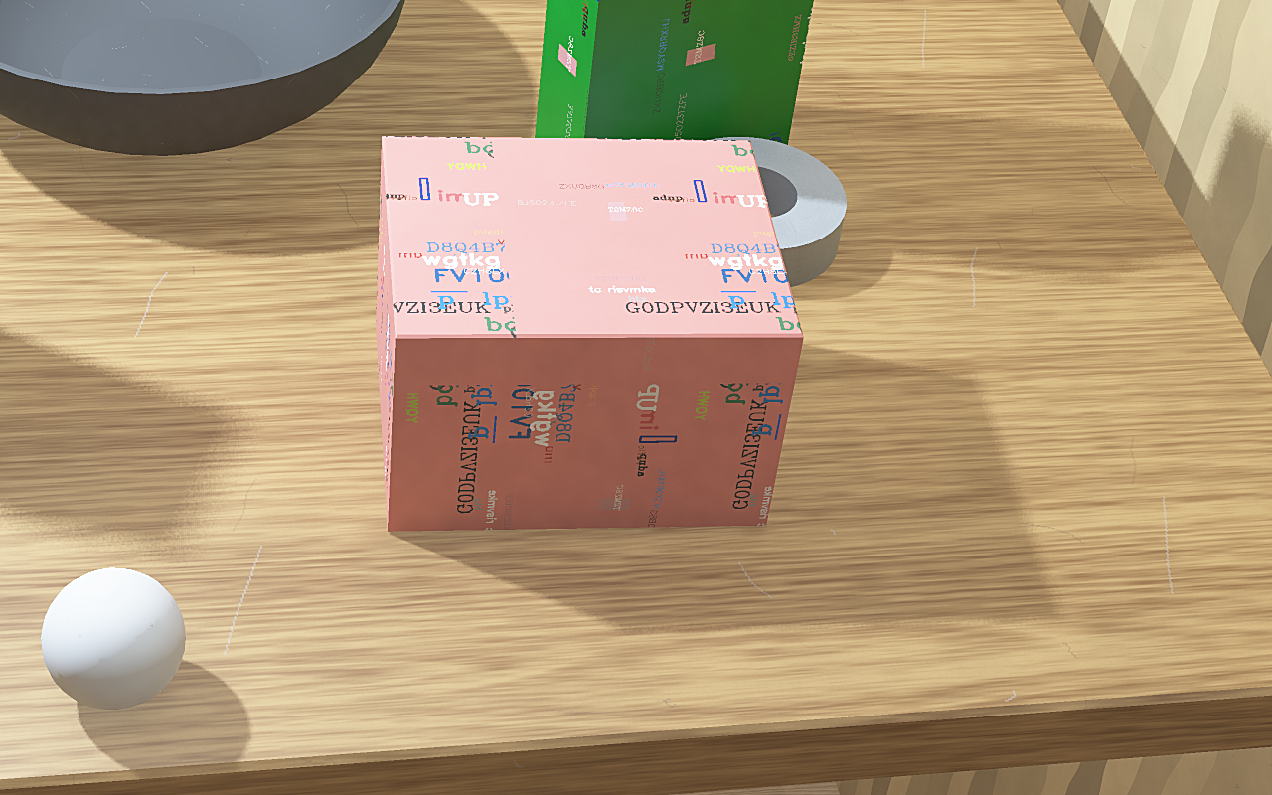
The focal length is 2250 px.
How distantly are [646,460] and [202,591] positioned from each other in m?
0.141

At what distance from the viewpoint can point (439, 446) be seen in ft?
2.237

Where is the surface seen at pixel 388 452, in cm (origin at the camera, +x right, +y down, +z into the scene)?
(-7.7, 1.7, 69.7)

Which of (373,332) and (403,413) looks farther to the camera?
(373,332)

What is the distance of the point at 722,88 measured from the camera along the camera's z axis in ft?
2.760

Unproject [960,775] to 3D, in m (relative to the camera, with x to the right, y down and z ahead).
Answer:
(0.185, 0.216, 1.280)

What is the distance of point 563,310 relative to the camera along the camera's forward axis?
66.7cm

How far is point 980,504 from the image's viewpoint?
0.742 m

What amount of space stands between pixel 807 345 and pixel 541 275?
14.7 cm

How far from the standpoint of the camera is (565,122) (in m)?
0.827

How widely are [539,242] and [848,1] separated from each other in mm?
328

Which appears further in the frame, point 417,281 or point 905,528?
point 905,528

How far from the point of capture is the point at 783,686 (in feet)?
2.211

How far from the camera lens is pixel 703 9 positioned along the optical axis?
809 millimetres

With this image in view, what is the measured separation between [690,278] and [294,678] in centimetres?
16.8

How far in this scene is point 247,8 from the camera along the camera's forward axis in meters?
0.905

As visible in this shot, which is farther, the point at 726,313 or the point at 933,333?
the point at 933,333
